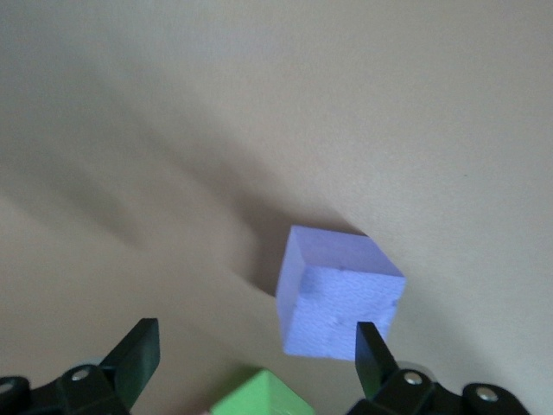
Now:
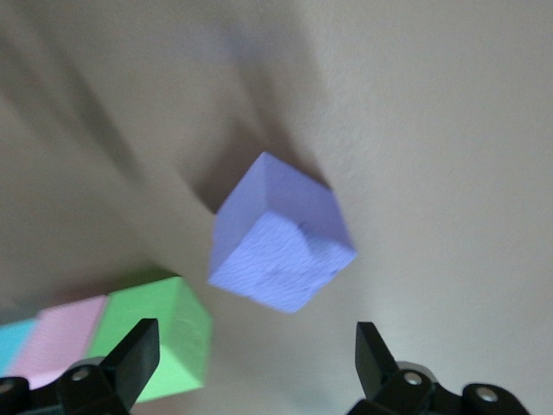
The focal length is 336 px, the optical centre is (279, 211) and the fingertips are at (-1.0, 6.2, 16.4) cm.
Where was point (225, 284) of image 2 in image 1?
[300, 351]
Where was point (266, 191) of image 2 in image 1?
[302, 252]
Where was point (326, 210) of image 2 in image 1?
[363, 251]
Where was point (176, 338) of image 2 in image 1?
out of view
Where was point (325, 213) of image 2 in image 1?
[363, 253]
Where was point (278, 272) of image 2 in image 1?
[342, 321]
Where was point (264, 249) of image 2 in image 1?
[318, 301]
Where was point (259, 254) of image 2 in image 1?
[317, 308]
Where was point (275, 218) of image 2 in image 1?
[315, 270]
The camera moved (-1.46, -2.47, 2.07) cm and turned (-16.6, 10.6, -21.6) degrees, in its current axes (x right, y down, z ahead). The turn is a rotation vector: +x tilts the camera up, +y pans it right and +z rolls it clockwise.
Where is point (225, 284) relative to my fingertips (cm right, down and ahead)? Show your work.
Same point in image 1: (300, 351)
Lens distortion: small
Without the rotation = (300, 351) rotated by (16.6, -10.6, 21.6) degrees = (207, 236)
Shift in y = 236 - 284 = -48 px
Pixels from centre = 236 - 211 = 25 px
Depth = (focal length * move down - pixels from centre * move ahead) / shift = (336 * (-2.47) - 25 * 2.07) / (-48) = (-829.92 - 51.75) / (-48) = -881.67 / (-48) = 18.4 cm
Right of the camera = (x - centre x) * depth / focal length = (225 - 279) * 18.4 / 336 = -3.0 cm
Down from the camera = (y - centre y) * depth / focal length = (284 - 211) * 18.4 / 336 = 4.0 cm
From the fingertips = (right, down, depth) - fingertips = (-3.0, 4.0, 18.4) - (-1.0, 6.2, 16.4) = (-2.0, -2.2, 2.0) cm
Between the fingers? no
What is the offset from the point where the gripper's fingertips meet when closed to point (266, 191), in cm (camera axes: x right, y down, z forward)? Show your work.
Same point in image 1: (302, 252)
Lens distortion: small
Without the rotation = (302, 252) rotated by (16.6, -10.6, 21.6) degrees = (242, 150)
Shift in y = 150 - 191 = -41 px
Pixels from centre = 150 - 211 = -61 px
Depth = (focal length * move down - pixels from centre * move ahead) / shift = (336 * (-2.47) - (-61) * 2.07) / (-41) = (-829.92 - (-126.27)) / (-41) = -703.65 / (-41) = 17.2 cm
Right of the camera = (x - centre x) * depth / focal length = (266 - 279) * 17.2 / 336 = -0.7 cm
Down from the camera = (y - centre y) * depth / focal length = (191 - 211) * 17.2 / 336 = -1.0 cm
From the fingertips = (right, down, depth) - fingertips = (-0.7, -1.0, 17.2) - (-1.0, 6.2, 16.4) = (0.3, -7.2, 0.8) cm
Between the fingers? no
